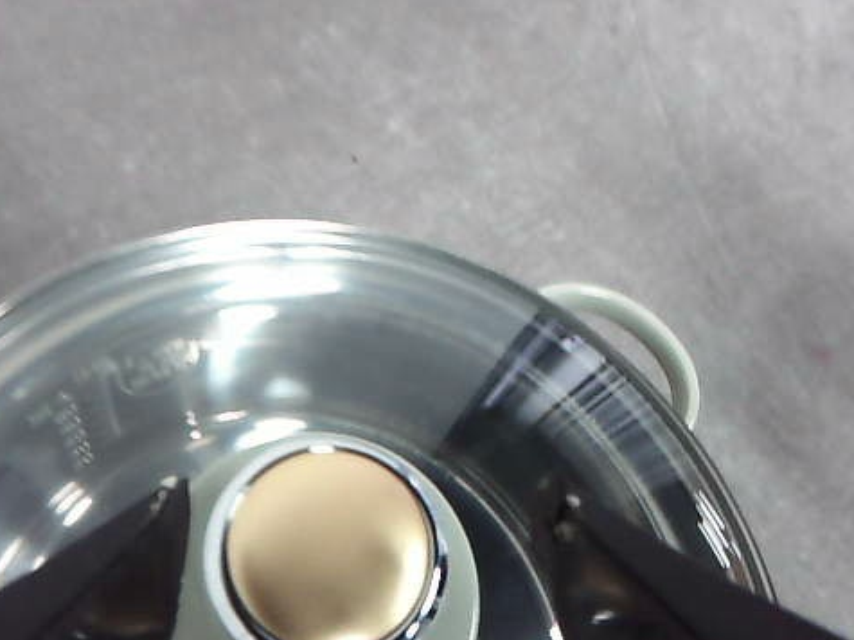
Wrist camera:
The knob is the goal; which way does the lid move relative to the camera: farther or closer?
closer
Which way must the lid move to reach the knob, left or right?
right
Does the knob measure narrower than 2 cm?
Nope.
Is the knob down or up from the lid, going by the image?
down
